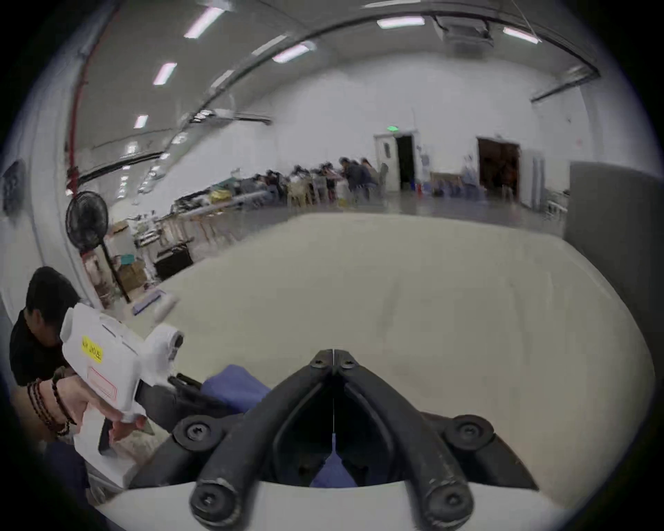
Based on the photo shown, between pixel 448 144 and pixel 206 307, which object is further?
pixel 448 144

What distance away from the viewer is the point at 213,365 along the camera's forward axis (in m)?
0.332

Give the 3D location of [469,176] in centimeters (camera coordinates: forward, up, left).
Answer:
(472.2, 277.3, -427.6)

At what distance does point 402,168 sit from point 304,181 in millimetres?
3531

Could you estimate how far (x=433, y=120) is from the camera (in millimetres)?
4659

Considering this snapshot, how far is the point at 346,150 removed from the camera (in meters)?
6.503

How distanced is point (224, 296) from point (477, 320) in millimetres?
720

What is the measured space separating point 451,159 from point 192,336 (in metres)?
7.270

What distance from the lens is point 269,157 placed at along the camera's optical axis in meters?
8.002

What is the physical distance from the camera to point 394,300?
474 millimetres

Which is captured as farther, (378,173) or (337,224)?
(378,173)

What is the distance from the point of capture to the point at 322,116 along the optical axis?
242.73 inches

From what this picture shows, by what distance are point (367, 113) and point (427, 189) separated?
3.439 metres

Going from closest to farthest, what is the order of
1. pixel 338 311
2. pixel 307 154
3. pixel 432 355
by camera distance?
pixel 432 355 < pixel 338 311 < pixel 307 154

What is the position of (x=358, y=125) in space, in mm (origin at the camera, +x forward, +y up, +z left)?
(5837, 5022, -951)

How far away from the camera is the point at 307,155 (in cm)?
723.6

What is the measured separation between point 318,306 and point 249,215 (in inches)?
229.15

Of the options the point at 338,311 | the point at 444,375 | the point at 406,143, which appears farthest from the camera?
the point at 406,143

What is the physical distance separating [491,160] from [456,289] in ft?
24.338

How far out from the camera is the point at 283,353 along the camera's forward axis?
36.2cm

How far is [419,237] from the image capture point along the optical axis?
85.9 centimetres

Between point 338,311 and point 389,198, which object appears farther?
point 389,198

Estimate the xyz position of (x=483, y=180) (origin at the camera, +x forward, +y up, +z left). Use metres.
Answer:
(5.056, 2.948, -5.260)
